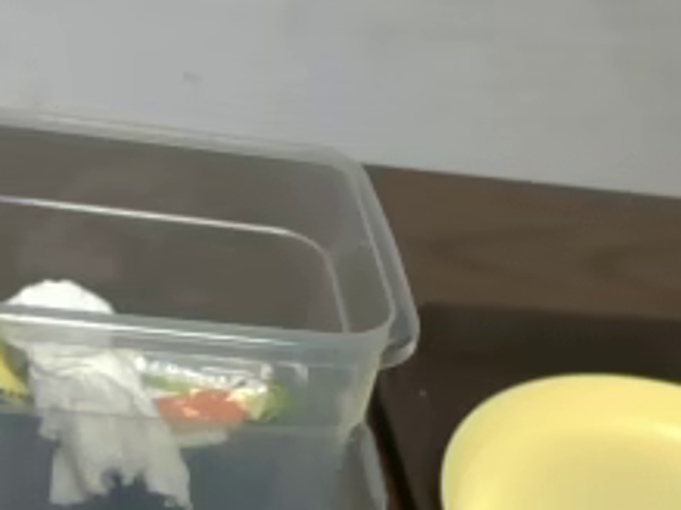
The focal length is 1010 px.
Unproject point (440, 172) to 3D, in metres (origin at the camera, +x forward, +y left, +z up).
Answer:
(0.633, -0.059, 0.050)

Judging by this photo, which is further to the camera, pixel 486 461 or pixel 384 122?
pixel 384 122

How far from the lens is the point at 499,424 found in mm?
381

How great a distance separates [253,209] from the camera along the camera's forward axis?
1.213 ft

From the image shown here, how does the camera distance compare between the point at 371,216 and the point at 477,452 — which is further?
the point at 477,452

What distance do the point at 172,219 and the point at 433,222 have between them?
0.763 ft

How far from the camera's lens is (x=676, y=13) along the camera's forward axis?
61.0 cm

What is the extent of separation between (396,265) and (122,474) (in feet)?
0.320

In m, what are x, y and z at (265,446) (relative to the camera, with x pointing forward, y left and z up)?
(0.273, 0.021, -0.052)

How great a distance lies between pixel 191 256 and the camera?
37.5 centimetres

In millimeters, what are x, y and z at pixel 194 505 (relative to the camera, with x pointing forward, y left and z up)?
(281, 42, -71)

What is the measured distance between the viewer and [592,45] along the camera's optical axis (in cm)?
61.1

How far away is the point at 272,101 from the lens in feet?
1.957

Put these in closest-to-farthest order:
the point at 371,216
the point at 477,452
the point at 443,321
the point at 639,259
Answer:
1. the point at 371,216
2. the point at 477,452
3. the point at 443,321
4. the point at 639,259

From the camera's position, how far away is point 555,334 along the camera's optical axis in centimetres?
46.6

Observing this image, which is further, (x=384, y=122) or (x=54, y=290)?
(x=384, y=122)

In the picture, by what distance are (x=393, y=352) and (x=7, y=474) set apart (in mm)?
109

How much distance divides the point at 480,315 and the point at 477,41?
0.204 m

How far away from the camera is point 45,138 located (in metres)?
0.351

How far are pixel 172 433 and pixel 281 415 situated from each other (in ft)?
0.097

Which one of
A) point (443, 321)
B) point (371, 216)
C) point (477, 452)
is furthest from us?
point (443, 321)

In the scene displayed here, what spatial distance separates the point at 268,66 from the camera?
0.586 metres

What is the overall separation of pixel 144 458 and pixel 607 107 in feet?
1.454
